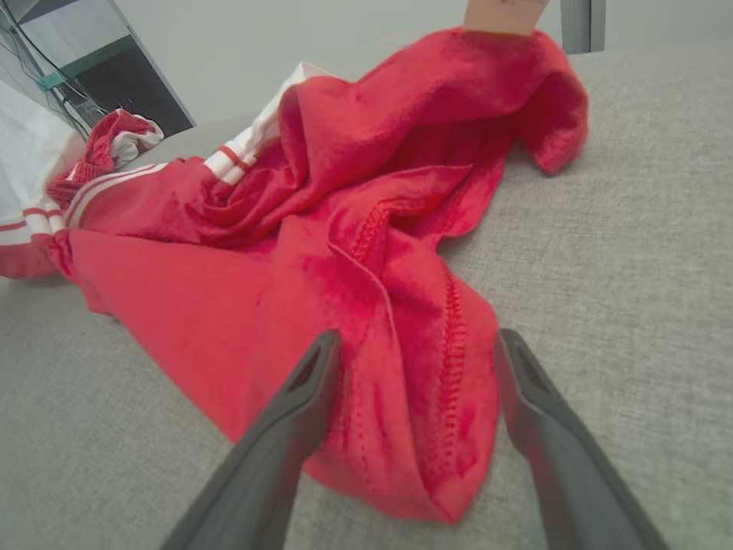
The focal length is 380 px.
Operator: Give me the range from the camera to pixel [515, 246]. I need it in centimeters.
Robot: 14.0
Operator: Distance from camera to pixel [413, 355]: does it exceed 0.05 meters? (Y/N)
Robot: Y
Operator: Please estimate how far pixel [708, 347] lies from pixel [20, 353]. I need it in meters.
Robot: 0.340
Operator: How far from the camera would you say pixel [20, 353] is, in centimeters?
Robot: 24.4
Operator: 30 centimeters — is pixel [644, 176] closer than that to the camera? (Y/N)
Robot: Y
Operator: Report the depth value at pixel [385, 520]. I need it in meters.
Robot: 0.091
